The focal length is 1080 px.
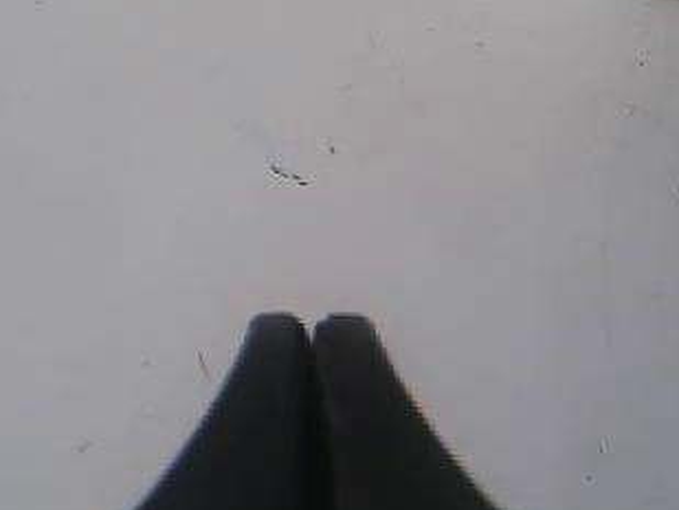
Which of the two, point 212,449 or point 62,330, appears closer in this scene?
point 212,449

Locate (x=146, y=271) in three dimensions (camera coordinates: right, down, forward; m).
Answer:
(-0.054, 0.005, 0.301)

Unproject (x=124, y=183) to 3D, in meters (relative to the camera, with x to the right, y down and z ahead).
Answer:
(-0.065, -0.021, 0.324)

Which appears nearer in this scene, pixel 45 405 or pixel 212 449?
pixel 212 449

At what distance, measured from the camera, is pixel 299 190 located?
317mm

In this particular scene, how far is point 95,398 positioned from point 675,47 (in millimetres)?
212

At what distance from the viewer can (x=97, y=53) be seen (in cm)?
36.6

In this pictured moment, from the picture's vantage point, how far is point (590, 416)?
0.867 feet

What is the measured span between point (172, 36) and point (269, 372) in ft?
0.938

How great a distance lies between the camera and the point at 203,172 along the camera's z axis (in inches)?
12.78

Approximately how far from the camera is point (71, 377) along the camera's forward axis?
0.279 meters

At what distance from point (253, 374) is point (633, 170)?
0.235 meters

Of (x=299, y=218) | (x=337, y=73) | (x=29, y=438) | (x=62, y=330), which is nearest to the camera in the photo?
(x=29, y=438)

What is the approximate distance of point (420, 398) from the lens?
0.884 feet

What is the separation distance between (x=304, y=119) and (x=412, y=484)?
0.853ft

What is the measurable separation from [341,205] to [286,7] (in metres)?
0.100

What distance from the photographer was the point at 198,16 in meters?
0.377

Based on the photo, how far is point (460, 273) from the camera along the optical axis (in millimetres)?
294

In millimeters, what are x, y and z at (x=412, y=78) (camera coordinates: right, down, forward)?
(24, -57, 348)

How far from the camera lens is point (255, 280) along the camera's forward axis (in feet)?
0.972

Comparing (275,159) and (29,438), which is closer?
(29,438)

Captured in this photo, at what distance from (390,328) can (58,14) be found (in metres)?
0.185

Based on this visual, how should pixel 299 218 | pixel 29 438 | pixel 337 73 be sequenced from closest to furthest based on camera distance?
pixel 29 438
pixel 299 218
pixel 337 73
